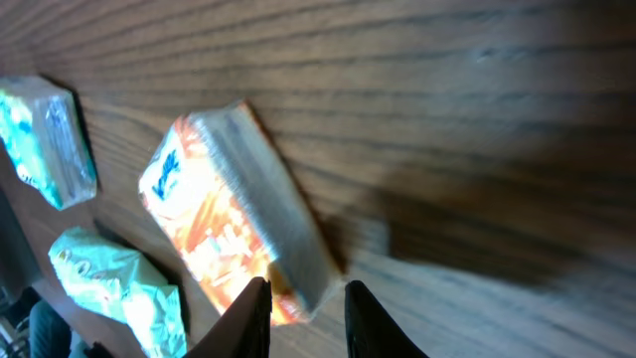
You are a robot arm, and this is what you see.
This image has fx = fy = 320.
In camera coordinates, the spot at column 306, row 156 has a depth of 4 inches.
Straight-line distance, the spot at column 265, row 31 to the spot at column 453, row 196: 3 inches.
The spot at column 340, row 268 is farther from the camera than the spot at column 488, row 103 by 2 inches.
